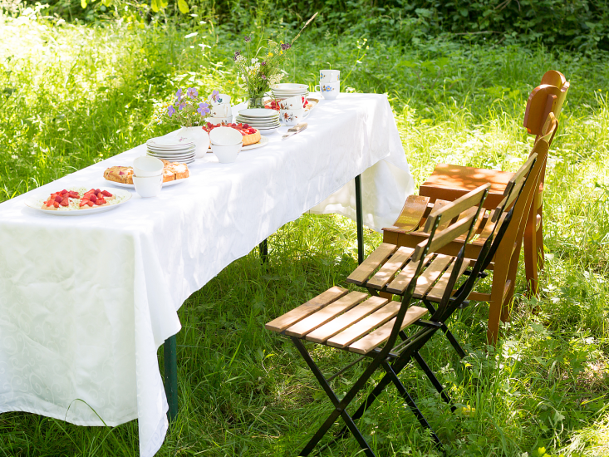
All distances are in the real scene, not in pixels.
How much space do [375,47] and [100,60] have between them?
139 inches

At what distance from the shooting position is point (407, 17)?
994 centimetres

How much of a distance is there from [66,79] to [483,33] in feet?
20.5

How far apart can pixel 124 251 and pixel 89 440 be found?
0.87 metres

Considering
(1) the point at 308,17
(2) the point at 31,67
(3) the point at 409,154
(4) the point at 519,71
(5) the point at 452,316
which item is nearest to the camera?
(5) the point at 452,316

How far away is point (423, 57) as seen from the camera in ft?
28.9

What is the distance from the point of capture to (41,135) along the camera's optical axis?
17.8 feet

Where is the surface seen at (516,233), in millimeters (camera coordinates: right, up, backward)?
(887, -19, -3098)

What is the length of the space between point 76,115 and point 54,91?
63cm

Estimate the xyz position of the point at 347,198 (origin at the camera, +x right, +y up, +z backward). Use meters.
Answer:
(0.26, 0.19, -4.41)

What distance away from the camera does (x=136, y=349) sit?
2.00 m

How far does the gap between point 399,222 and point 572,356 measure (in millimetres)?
951

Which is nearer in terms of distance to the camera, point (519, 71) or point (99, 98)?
point (99, 98)

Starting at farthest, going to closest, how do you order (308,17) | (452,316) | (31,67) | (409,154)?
(308,17) → (31,67) → (409,154) → (452,316)

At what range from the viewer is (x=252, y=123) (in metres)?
3.33

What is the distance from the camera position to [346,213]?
445 centimetres

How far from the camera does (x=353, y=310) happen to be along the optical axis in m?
2.58

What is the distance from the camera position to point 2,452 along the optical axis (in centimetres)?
251

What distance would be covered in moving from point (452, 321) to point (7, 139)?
351 centimetres

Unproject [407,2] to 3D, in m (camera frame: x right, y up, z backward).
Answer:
(1.45, 3.20, -10.30)

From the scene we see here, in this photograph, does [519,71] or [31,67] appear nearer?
[31,67]

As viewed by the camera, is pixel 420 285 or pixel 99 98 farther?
pixel 99 98

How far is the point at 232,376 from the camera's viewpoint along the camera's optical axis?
3.07 metres
